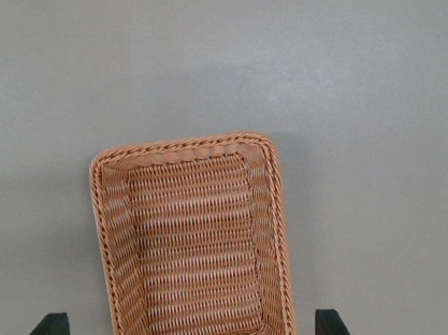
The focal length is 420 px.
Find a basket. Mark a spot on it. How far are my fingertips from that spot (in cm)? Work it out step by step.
Where the fingertips would meet: pixel (193, 318), depth: about 16.4 cm
Basket: pixel (188, 210), depth: about 59.2 cm
Forward = object depth - fingertip depth = 59.2 - 16.4 = 42.8 cm
Right of the fingertips: about -3.5 cm
Down from the fingertips: about 0.3 cm
Total distance = sqrt(forward^2 + right^2 + down^2) = sqrt(42.8^2 + (-3.5)^2 + 0.3^2) = 42.9 cm
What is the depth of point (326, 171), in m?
0.592
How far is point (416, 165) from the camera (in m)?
0.591
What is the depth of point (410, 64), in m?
0.574
